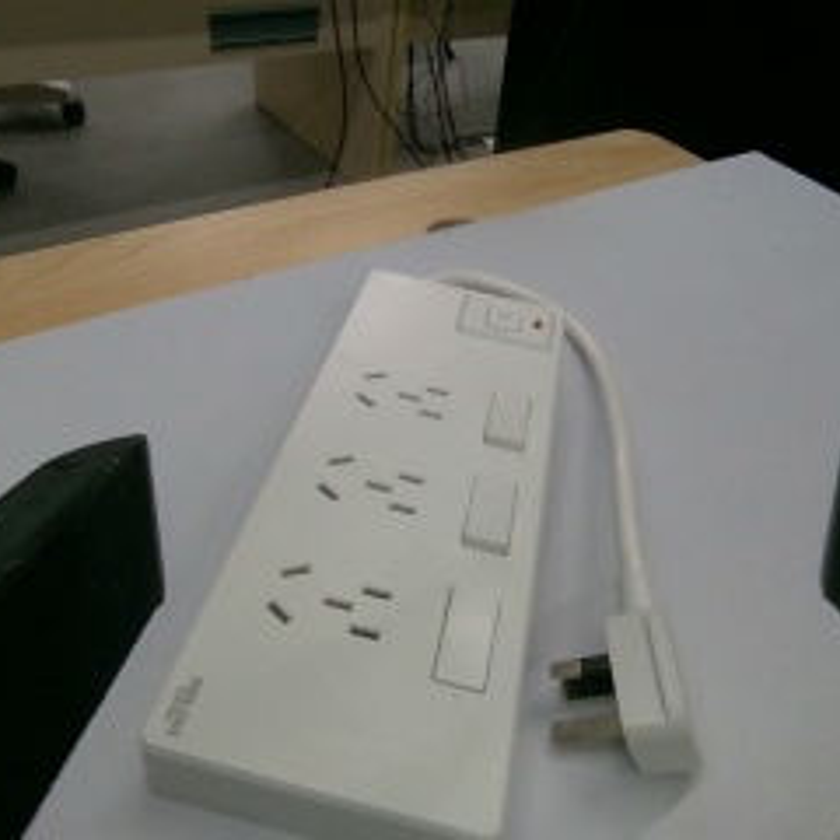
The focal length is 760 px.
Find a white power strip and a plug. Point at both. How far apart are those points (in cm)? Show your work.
White power strip: pixel (334, 722), depth ~ 18.0 cm
Plug: pixel (631, 673), depth ~ 19.1 cm
Gap in the image plane ~ 7.4 cm
Depth gap = 19.1 - 18.0 = 1.1 cm
Straight-line distance = sqrt(gap in the image plane**2 + depth gap**2) = sqrt(7.4**2 + 1.1**2) = 7.5 cm
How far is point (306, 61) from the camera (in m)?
1.747
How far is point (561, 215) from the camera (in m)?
0.432
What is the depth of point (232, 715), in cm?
17.8
